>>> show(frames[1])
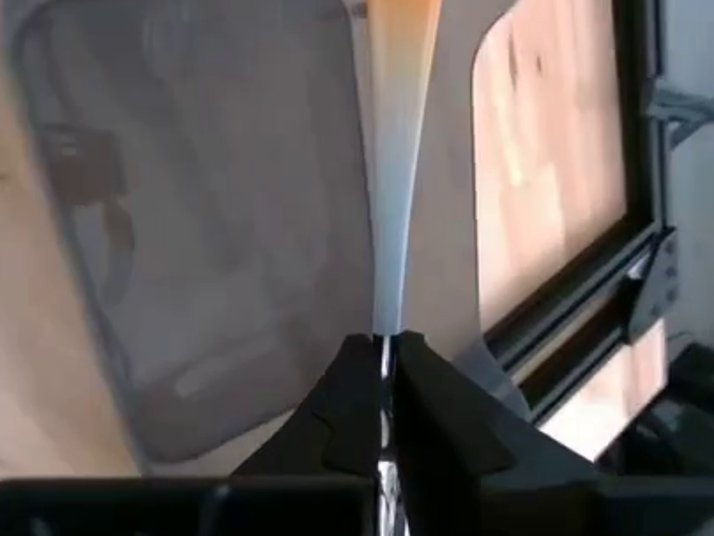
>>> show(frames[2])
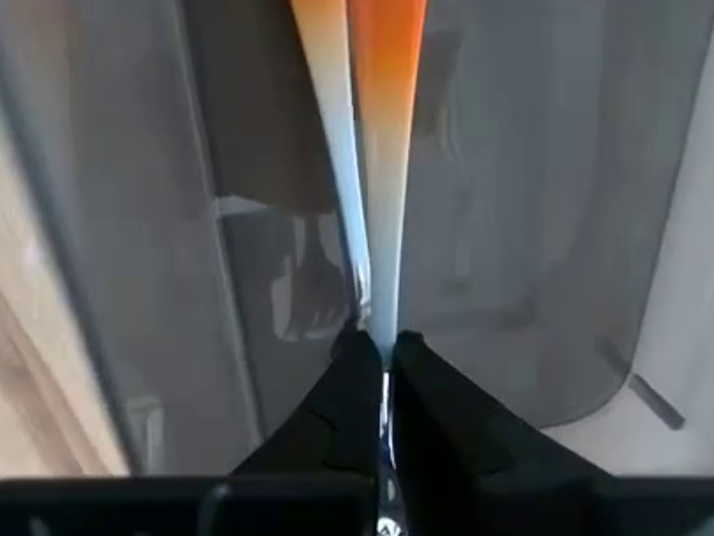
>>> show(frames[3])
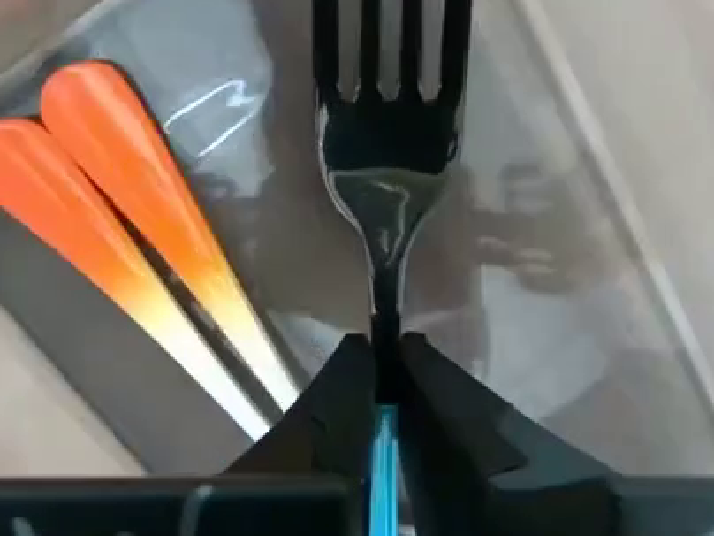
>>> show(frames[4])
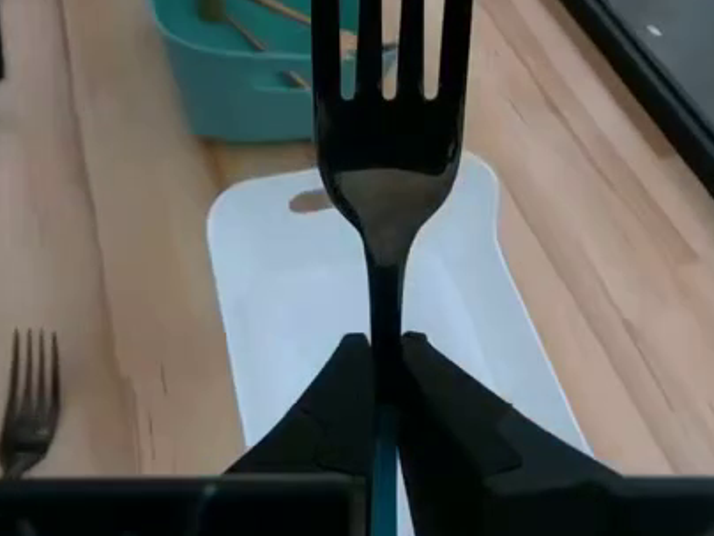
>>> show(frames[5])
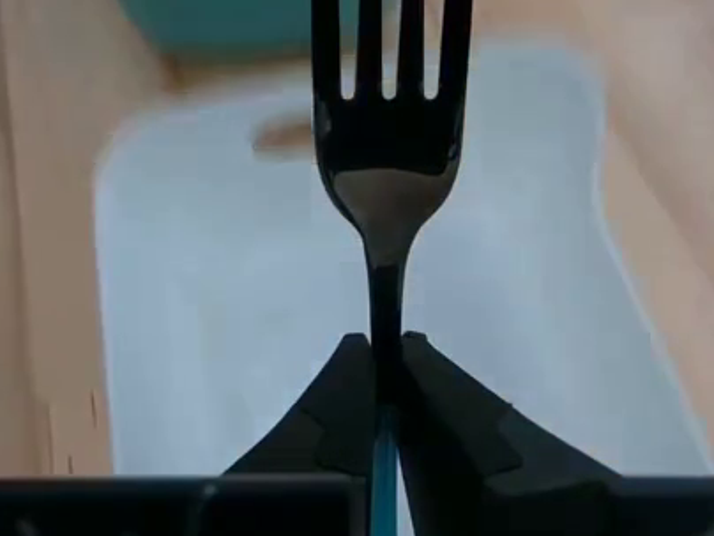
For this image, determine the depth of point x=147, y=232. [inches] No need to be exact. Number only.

9

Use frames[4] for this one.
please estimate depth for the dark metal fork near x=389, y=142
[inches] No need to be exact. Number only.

4

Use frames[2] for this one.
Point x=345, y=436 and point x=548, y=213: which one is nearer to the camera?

point x=345, y=436

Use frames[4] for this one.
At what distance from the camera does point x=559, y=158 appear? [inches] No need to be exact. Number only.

16

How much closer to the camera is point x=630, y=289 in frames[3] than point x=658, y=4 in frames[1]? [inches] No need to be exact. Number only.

7

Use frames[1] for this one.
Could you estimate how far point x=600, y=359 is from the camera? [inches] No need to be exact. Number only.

15

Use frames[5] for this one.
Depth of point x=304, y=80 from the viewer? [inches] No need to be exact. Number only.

10

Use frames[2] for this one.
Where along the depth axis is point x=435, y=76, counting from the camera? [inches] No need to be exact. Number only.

5

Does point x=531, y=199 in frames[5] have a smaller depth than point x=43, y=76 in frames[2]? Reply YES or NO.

NO

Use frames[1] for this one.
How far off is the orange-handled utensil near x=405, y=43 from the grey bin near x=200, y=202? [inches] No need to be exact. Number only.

6

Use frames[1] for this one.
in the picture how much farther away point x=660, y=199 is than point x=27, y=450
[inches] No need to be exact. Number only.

7

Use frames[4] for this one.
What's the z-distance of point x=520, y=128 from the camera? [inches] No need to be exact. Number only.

16

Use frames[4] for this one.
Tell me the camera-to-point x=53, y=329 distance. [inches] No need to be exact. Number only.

12

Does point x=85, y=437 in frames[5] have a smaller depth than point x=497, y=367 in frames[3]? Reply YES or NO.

NO

